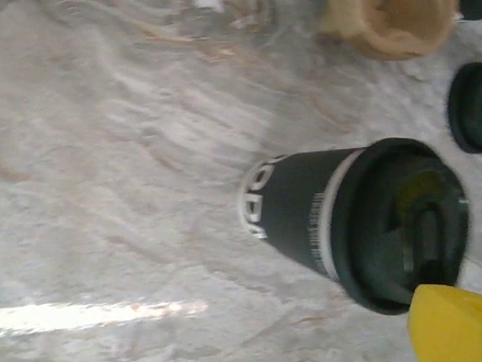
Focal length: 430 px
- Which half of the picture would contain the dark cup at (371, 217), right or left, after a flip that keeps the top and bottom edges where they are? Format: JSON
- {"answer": "left"}
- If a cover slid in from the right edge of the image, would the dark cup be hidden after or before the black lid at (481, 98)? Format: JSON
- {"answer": "after"}
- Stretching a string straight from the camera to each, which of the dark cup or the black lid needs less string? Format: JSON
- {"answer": "the dark cup"}
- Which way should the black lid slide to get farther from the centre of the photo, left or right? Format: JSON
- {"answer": "right"}
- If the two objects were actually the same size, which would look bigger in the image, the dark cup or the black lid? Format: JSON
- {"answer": "the dark cup"}
